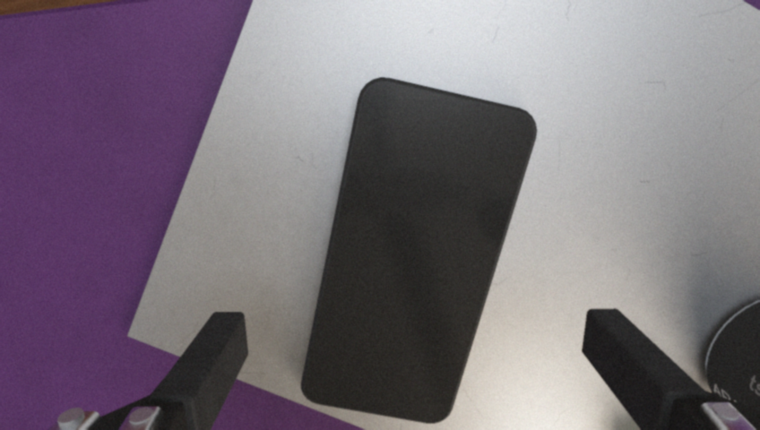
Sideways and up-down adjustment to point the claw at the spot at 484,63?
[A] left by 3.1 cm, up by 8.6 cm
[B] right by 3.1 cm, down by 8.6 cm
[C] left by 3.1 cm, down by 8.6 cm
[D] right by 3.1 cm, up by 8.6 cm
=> D
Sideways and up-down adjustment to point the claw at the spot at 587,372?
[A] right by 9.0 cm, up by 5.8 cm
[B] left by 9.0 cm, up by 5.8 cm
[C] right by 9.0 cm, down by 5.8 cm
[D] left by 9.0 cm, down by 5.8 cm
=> C
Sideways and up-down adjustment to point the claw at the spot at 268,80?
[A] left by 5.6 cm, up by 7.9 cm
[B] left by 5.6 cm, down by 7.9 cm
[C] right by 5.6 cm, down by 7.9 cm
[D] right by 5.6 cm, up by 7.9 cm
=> A
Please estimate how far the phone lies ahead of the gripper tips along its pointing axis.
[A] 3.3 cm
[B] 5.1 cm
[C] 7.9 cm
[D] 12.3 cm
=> B
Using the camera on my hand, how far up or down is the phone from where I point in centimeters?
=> Up by 1.0 cm
